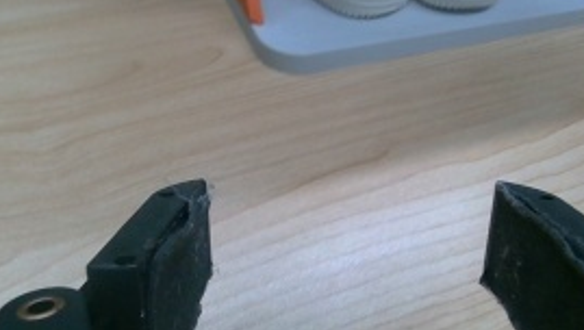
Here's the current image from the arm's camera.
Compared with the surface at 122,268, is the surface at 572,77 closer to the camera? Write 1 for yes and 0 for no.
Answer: 0
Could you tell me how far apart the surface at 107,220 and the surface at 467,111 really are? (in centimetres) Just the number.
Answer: 17.9
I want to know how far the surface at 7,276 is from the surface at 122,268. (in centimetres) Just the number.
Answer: 12.7
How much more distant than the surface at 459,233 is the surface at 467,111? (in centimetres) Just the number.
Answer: 4.9
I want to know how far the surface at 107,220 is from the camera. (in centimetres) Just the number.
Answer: 18.2
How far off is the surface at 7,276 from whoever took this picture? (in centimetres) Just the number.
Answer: 16.5
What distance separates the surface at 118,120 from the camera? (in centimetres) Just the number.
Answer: 21.6
